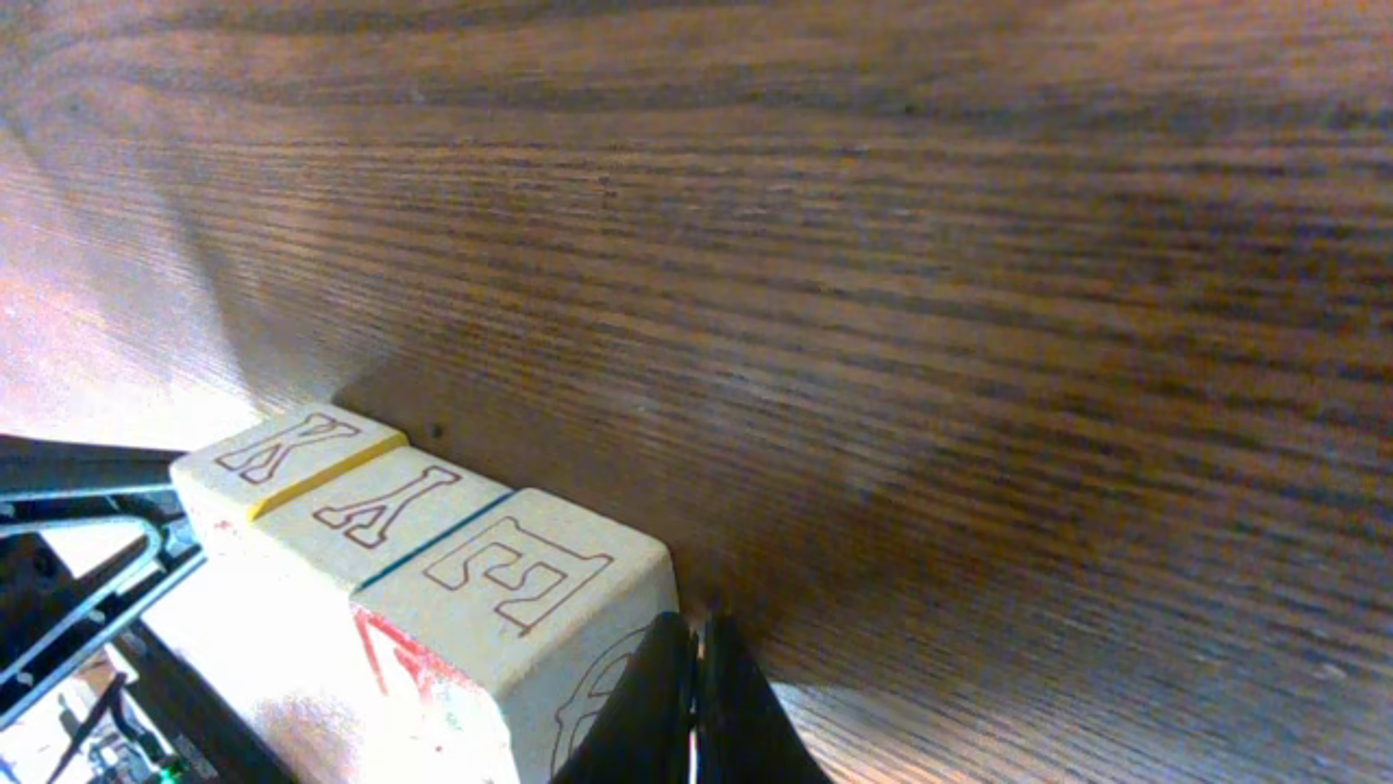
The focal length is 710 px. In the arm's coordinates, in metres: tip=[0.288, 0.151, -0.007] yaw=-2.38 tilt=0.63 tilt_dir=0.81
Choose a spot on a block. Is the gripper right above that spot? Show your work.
Block: at (506, 619)
Going straight down, the gripper lands at: (717, 618)
Error right in the picture ≈ -0.015 m
Error up in the picture ≈ 0.010 m
Picture right, in the arm's axes = (cos(yaw), sin(yaw)) = (cos(-2.38), sin(-2.38)) = (-0.724, -0.690)
Picture up, in the arm's axes = (-sin(yaw), cos(yaw)) = (0.690, -0.724)
Move = error right × picture right + error up × picture up = -0.015 × (-0.724, -0.690) + 0.010 × (0.690, -0.724) = (0.018, 0.003) m
New position = tip + move = (0.288, 0.151) + (0.018, 0.003) = (0.306, 0.154) m
Length of the move = √(0.018² + 0.003²) = 0.018 m
Lined up (within 0.02 m)? 0.018 < 0.02, so yes
